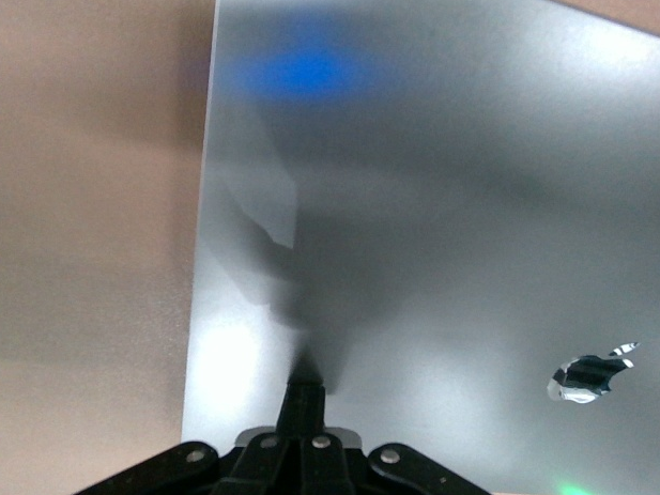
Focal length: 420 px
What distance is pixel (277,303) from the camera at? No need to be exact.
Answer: Around 14 cm.
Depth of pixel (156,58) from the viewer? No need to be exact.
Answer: Around 10 cm.
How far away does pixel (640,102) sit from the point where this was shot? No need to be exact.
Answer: Around 10 cm.
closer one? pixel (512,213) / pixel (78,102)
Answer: Pixel (78,102).
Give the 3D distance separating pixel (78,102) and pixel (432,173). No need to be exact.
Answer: Around 9 cm.
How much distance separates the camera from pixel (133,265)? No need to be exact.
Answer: Around 13 cm.
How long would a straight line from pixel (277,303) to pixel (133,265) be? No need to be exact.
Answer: Around 5 cm.
